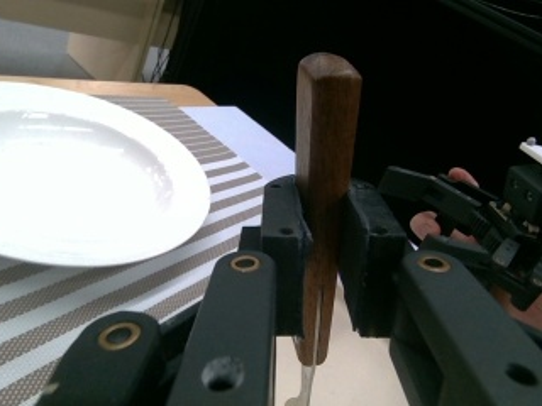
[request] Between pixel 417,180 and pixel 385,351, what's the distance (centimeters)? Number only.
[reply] 14.8
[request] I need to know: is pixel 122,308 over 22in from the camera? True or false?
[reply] False.
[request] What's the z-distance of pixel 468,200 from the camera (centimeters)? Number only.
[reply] 29.1
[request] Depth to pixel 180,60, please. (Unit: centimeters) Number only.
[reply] 152.5
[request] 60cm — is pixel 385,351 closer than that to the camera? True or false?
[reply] True.
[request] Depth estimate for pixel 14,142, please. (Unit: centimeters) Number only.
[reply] 29.5
